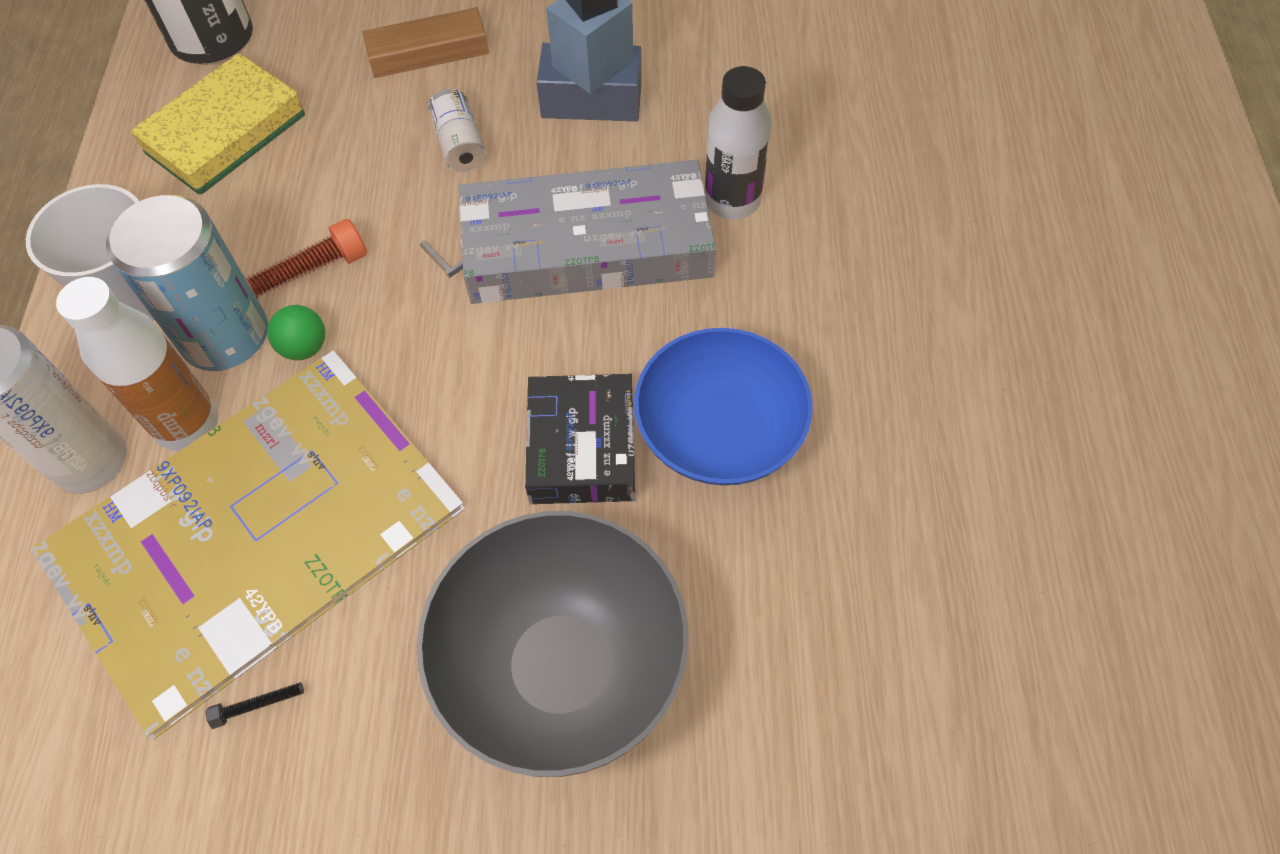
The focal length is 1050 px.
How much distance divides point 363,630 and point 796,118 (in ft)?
1.746

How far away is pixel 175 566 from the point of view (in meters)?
0.678

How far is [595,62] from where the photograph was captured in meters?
0.807

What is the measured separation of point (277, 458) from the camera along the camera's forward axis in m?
0.715

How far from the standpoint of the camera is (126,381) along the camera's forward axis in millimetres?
647

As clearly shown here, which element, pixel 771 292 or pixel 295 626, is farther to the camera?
pixel 771 292

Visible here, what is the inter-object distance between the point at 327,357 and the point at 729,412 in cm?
29.1

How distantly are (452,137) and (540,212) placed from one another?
0.352 ft

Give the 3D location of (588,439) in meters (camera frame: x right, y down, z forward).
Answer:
(-0.034, 0.008, 0.697)

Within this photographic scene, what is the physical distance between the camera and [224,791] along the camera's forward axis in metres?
0.622

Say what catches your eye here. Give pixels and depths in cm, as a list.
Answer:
- bowl (552,643): 65.7 cm
- book (243,540): 68.6 cm

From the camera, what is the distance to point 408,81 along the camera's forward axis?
35.22 inches

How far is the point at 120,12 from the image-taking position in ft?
6.898

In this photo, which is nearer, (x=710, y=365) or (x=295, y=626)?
(x=295, y=626)

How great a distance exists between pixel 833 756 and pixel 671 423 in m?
0.243

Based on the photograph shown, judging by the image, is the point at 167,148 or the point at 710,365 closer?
the point at 710,365

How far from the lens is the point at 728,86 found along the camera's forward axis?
28.45 inches

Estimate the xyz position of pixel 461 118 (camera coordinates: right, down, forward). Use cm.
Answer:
(-14.2, -24.5, 83.0)
